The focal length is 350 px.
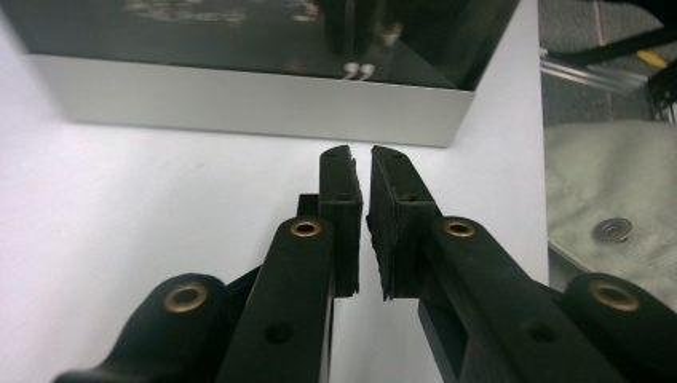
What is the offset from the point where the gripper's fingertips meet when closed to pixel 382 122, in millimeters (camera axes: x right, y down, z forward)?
(13, -23, 32)

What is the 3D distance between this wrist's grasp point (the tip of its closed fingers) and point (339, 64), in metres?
0.04

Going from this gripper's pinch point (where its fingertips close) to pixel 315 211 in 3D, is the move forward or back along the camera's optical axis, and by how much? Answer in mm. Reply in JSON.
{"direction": "back", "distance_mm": 23}

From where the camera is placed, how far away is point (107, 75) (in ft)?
0.40

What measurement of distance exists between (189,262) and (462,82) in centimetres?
11.7

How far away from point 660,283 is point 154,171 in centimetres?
22.2

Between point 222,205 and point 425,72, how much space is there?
0.292 ft

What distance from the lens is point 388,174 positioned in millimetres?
93

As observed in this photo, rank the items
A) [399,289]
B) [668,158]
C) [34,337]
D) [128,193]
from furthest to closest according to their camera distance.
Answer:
[668,158] → [128,193] → [34,337] → [399,289]

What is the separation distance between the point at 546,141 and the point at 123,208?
24.3 cm

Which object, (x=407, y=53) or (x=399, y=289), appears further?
(x=407, y=53)

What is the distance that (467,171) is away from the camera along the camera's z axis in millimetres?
149

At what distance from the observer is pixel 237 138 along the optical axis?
14.4 cm

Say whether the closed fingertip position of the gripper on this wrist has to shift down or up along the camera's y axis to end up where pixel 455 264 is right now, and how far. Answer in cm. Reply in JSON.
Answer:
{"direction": "down", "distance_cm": 1.8}

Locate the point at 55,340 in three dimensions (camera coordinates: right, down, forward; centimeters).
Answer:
(-8.9, 4.7, 10.8)

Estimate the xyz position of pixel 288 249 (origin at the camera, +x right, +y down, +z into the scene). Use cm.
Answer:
(-1.0, 1.2, 6.9)

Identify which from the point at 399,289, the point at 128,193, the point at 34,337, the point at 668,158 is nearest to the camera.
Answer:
the point at 399,289

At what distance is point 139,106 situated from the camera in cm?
13.2

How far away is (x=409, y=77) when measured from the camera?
0.408ft

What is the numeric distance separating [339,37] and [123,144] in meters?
0.10

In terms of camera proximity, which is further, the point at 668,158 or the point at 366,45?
the point at 668,158

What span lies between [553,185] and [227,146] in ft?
0.60

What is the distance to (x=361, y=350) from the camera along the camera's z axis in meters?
0.12

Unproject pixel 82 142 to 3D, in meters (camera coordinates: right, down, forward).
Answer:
(-0.101, -0.019, 0.136)

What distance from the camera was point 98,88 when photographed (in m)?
0.12

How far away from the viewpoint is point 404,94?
5.08 inches
